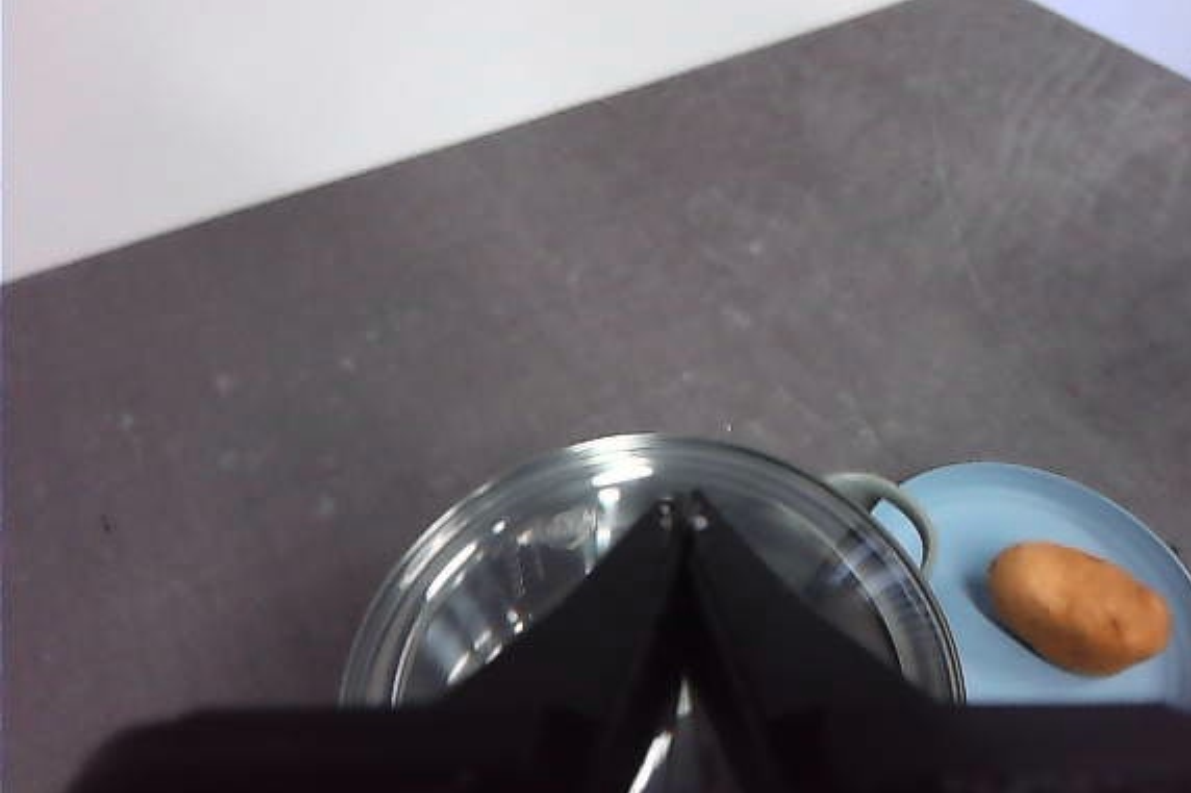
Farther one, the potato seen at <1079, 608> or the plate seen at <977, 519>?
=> the plate
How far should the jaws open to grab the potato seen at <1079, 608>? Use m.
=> 0.064 m
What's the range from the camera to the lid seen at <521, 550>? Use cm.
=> 45.0 cm
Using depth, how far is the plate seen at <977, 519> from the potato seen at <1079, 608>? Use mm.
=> 105 mm
